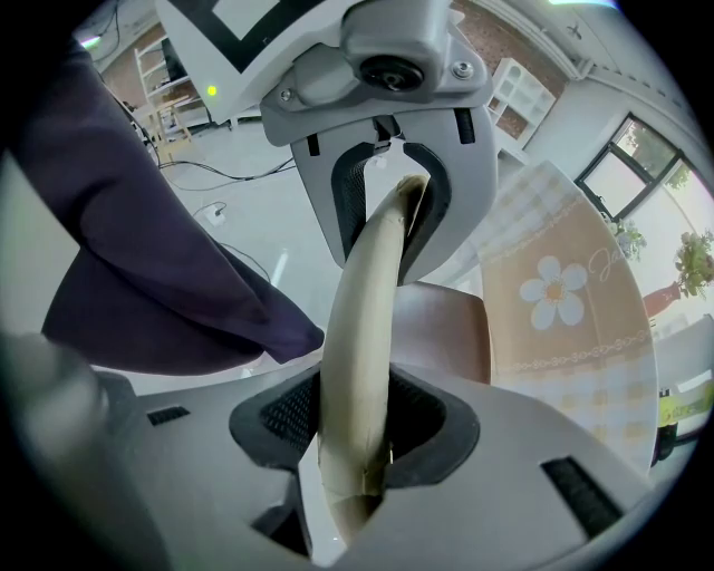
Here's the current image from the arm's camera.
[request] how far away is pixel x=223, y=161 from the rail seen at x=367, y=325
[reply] I'd say 74.4 inches.
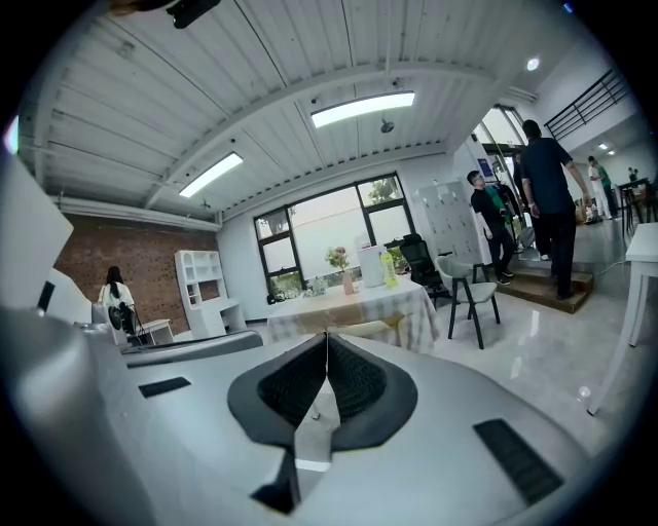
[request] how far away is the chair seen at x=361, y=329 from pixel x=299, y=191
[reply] I'd say 127.0 inches.
